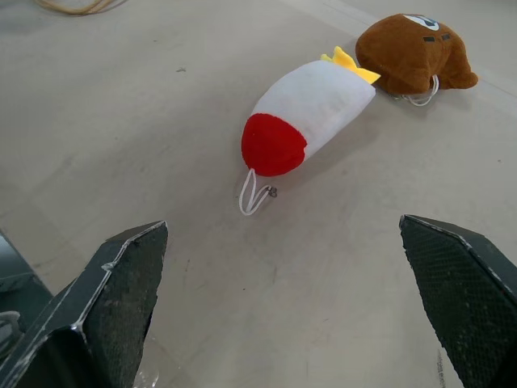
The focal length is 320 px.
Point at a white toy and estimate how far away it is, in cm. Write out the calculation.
Location: (308, 118)
Endpoints: (263, 95), (317, 151)
Apparent size = √((317 − 263)² + (151 − 95)²) = 78 px
True size ≈ 5.6 cm
Depth = focal length × true size ÷ apparent size = 320 × 5.6 ÷ 78 = 23.0 cm
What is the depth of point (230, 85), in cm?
27.0
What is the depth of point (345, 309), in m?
0.175
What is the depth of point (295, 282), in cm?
18.3
